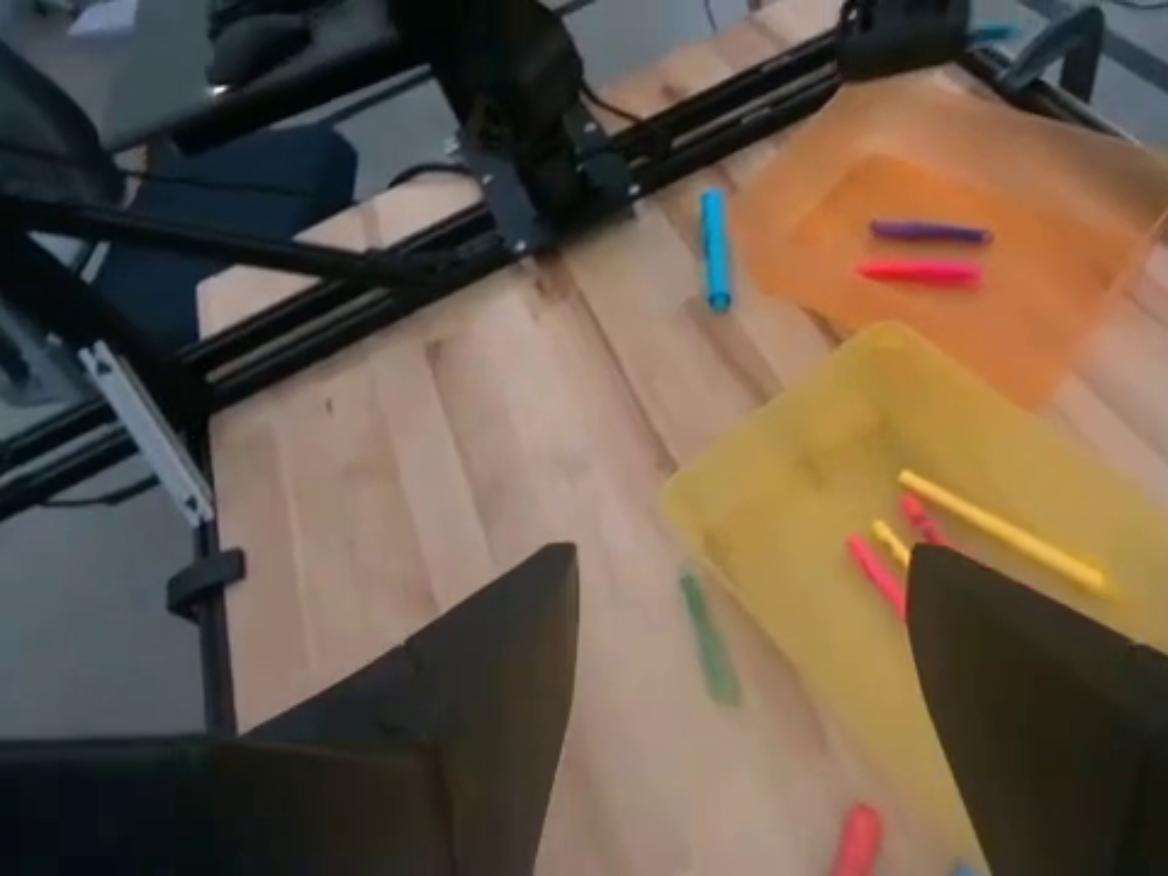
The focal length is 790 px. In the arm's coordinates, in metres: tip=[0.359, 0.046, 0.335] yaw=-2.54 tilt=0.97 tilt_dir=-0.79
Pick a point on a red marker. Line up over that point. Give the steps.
Red marker: pixel (862, 823)
Going straight down, the gripper lands at: (873, 858)
Gap right in the image ≈ -0.003 m
Gap up in the image ≈ 0.014 m
Image right, in the arm's axes = (cos(yaw), sin(yaw)) = (cos(-2.54), sin(-2.54)) = (-0.824, -0.566)
Image up, in the arm's axes = (-sin(yaw), cos(yaw)) = (0.566, -0.824)
Move = gap right × image right + gap up × image up = -0.003 × (-0.824, -0.566) + 0.014 × (0.566, -0.824) = (0.010, -0.010) m
Target = tip + move = (0.359, 0.046) + (0.010, -0.010) = (0.369, 0.036) m
Distance to move = √(0.010² + (-0.010)²) = 0.014 m
Lined up already (within 0.02 m)? 0.014 < 0.02, so yes
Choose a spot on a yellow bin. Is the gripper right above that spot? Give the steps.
Yellow bin: pixel (787, 487)
Going straight down, the gripper lands at: (873, 858)
Gap right in the image ≈ -0.027 m
Gap up in the image ≈ 0.215 m
Image right, in the arm's axes = (cos(yaw), sin(yaw)) = (cos(-2.54), sin(-2.54)) = (-0.824, -0.566)
Image up, in the arm's axes = (-sin(yaw), cos(yaw)) = (0.566, -0.824)
Move = gap right × image right + gap up × image up = -0.027 × (-0.824, -0.566) + 0.215 × (0.566, -0.824) = (0.144, -0.162) m
Target = tip + move = (0.359, 0.046) + (0.144, -0.162) = (0.503, -0.116) m
Distance to move = √(0.144² + (-0.162)²) = 0.217 m
Lined up (within 0.02 m)? 0.217 ≥ 0.02, so no
